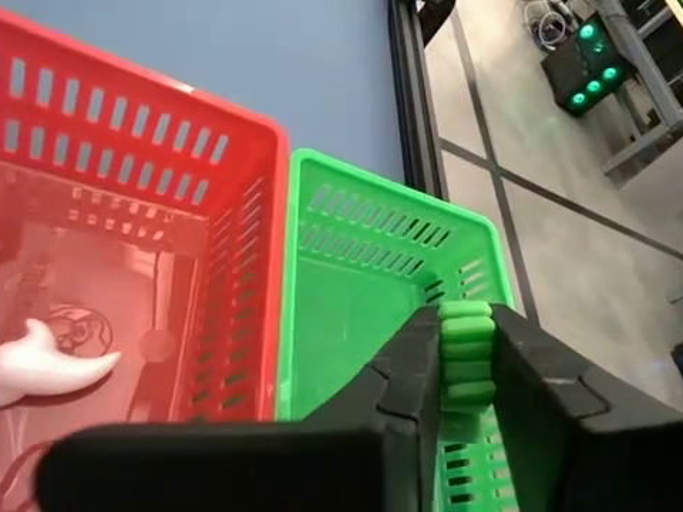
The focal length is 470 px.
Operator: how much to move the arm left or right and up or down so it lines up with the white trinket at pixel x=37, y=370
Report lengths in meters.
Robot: Left by 0.122 m, then down by 0.024 m.
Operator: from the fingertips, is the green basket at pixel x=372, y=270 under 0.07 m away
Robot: No.
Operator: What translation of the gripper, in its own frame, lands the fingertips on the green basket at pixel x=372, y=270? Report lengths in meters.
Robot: Left by 0.032 m, then down by 0.038 m, then forward by 0.132 m.
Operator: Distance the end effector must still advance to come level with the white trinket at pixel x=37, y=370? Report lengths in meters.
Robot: 0.020 m.
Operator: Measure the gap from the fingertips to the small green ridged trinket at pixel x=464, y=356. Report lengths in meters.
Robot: 0.013 m.
